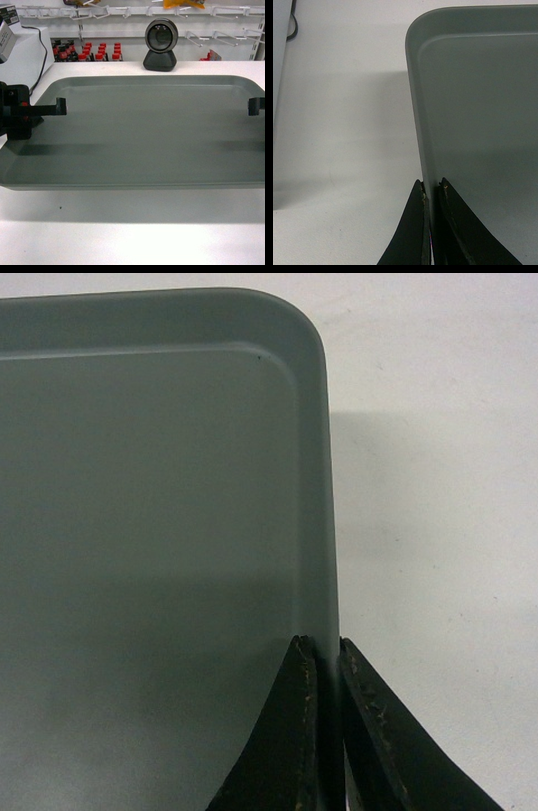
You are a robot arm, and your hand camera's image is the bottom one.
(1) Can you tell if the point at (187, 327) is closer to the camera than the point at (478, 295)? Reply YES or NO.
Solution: YES
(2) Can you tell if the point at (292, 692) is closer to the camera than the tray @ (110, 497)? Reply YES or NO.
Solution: YES
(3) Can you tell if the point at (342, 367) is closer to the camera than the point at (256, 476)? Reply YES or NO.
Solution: NO
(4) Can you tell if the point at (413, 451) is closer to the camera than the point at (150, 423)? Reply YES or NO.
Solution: NO
